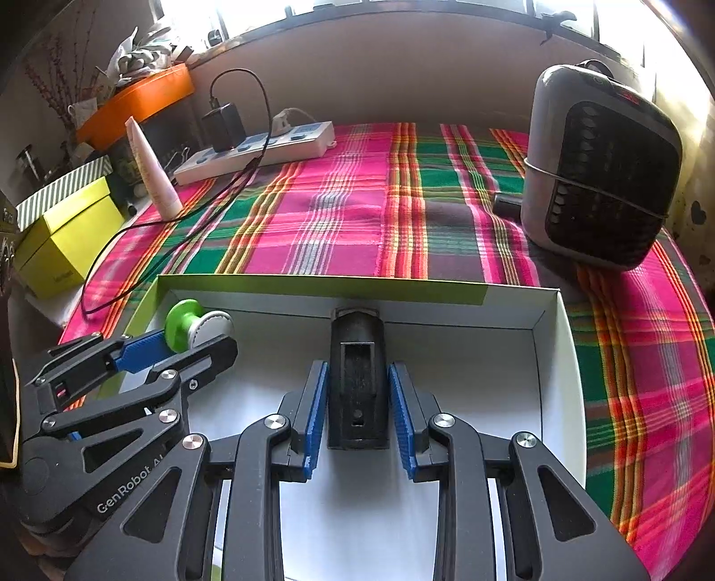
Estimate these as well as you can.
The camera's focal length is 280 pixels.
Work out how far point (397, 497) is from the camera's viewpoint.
Looking through the camera, point (397, 497) is about 95 millimetres away.
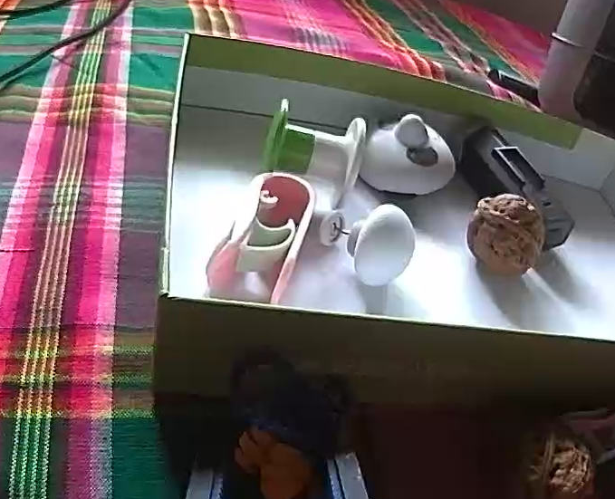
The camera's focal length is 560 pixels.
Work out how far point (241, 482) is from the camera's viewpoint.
Looking through the camera, point (241, 482) is about 123 millimetres away.
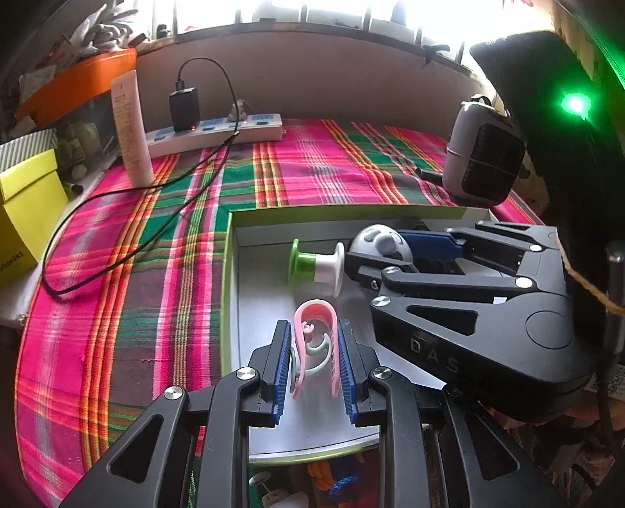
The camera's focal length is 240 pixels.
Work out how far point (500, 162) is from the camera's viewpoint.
Looking through the camera, point (500, 162) is about 210 millimetres away.
